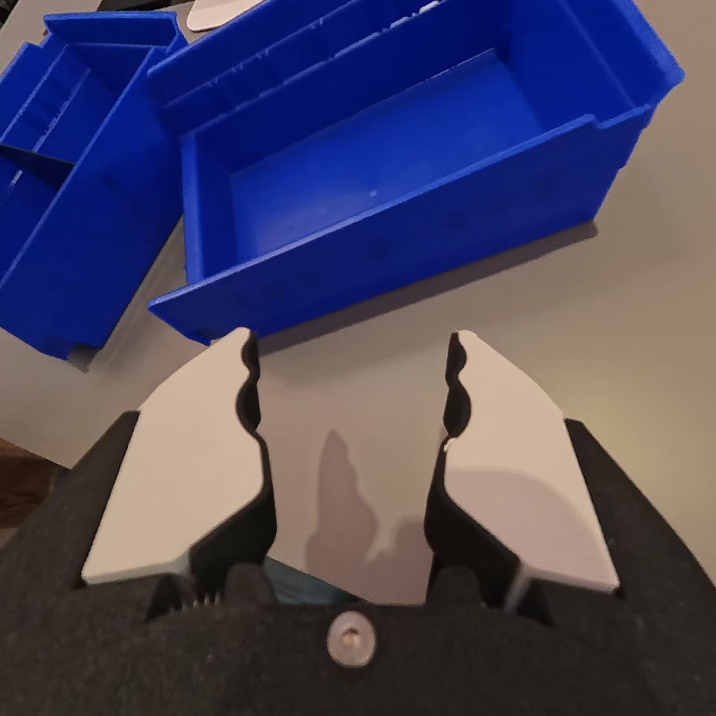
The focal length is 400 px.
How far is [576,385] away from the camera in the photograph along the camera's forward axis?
238 mm

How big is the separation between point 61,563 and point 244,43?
1.198 feet

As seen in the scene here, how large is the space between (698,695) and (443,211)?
206 mm

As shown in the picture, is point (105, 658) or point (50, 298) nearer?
point (105, 658)

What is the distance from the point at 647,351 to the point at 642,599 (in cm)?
21.7

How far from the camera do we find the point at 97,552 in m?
0.061

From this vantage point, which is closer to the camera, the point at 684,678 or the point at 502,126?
the point at 684,678

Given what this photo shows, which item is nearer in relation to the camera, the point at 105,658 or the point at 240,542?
the point at 105,658

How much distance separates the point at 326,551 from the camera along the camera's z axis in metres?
0.255

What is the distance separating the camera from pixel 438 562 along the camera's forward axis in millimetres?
231

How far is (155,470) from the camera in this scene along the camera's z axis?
75mm

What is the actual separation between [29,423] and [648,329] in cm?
51.1

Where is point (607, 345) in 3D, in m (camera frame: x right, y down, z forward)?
(0.147, -0.007, 0.239)

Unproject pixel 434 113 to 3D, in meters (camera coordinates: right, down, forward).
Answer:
(0.063, -0.202, 0.335)

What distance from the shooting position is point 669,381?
22.3 centimetres

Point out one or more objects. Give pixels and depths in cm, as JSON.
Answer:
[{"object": "larger blue bin", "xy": [394, 255], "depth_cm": 24.9}, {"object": "grey table", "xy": [653, 349], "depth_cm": 23.1}]

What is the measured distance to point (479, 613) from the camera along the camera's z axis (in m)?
0.052

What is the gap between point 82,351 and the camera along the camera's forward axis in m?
0.389
